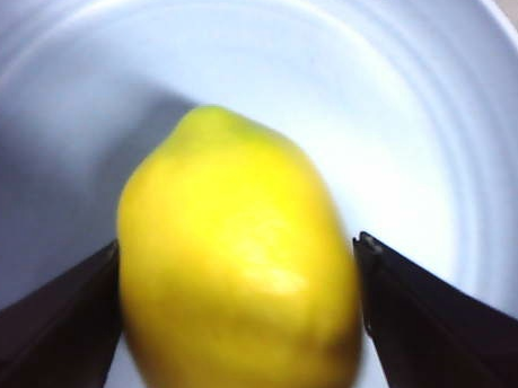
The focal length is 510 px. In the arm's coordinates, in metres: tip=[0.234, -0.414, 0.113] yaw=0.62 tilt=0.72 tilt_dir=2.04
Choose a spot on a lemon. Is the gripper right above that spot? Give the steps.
Lemon: at (237, 265)
Going straight down, the gripper lands at: (245, 250)
Error right in the picture ≈ -0.007 m
Error up in the picture ≈ -0.008 m
Picture right, in the arm's axes = (cos(yaw), sin(yaw)) = (cos(0.62), sin(0.62)) = (0.814, 0.581)
Picture up, in the arm's axes = (-sin(yaw), cos(yaw)) = (-0.581, 0.814)
Move = error right × picture right + error up × picture up = -0.007 × (0.814, 0.581) + (-0.008) × (-0.581, 0.814) = (-0.001, -0.011) m
New position = tip + move = (0.234, -0.414) + (-0.001, -0.011) = (0.233, -0.425) m
Distance to move = √((-0.001)² + (-0.011)²) = 0.011 m
Lined up (within 0.02 m)? 0.011 < 0.02, so yes
